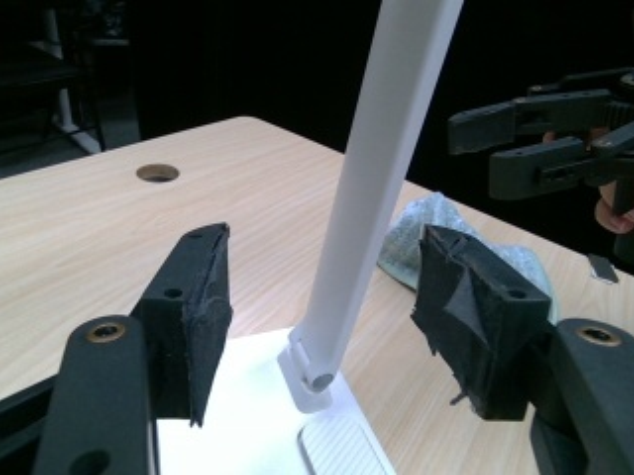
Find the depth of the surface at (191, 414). 0.078 m.
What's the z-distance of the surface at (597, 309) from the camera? 0.421 m.
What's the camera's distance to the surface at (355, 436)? 0.249 m.
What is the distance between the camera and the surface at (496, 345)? 0.078 m.
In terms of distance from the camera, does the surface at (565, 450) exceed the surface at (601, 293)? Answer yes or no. No.
